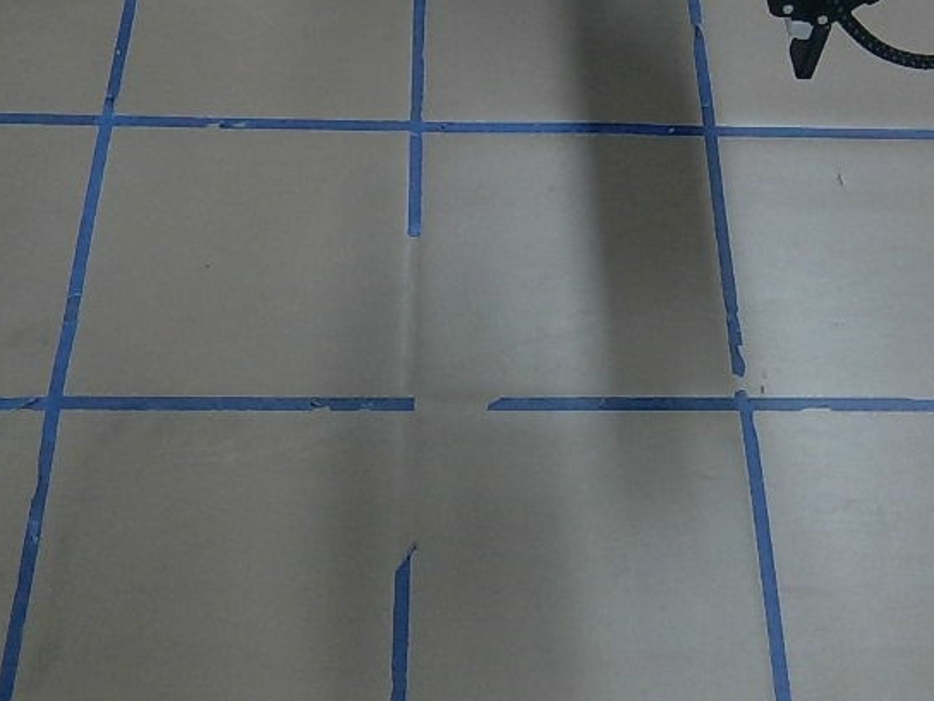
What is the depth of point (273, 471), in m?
0.827
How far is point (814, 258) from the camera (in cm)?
93.2
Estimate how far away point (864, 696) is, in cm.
76.9
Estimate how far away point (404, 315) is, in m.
0.887
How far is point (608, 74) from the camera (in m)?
1.006
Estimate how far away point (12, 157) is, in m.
0.941
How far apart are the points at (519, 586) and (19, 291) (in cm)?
42.2
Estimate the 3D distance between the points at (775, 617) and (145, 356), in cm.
47.4
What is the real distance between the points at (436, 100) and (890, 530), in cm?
47.7
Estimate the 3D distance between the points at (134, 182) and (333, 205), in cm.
15.7
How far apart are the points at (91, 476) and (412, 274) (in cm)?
26.6
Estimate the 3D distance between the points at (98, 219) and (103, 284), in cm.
5.4
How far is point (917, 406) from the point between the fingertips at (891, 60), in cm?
36.2
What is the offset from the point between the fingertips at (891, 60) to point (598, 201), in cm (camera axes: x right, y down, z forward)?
-12.0, 6.3, 34.7
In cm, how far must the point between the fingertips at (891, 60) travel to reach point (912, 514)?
37.7
